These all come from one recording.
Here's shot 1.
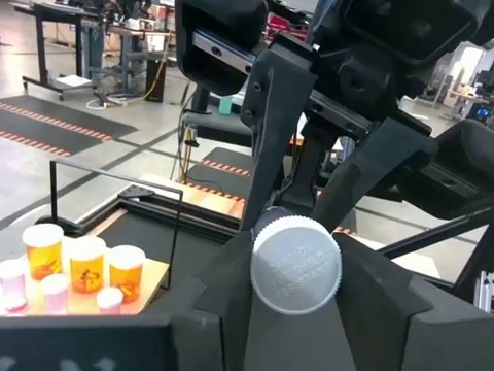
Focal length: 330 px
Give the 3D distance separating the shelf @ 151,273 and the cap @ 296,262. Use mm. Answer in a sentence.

The distance is about 459 mm.

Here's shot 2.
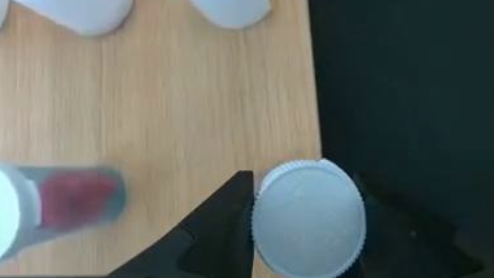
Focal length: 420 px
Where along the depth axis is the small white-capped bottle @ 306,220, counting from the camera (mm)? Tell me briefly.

Roughly 90 mm.

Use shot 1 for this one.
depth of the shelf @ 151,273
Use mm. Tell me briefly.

Approximately 505 mm.

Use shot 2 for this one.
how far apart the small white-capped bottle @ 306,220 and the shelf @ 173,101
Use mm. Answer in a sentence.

That's roughly 80 mm.

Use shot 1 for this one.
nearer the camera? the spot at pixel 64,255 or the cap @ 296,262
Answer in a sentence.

The cap @ 296,262 is the nearer one.

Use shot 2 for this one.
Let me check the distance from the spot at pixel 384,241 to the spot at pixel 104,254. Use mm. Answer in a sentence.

I'd say 108 mm.

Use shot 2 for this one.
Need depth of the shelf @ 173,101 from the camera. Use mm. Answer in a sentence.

The depth is 153 mm.

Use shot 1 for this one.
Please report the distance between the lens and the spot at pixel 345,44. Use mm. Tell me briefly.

Approximately 158 mm.

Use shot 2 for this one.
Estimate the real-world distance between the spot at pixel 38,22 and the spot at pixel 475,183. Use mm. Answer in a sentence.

My estimate is 190 mm.

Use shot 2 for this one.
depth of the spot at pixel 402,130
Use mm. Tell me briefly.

Close to 181 mm.

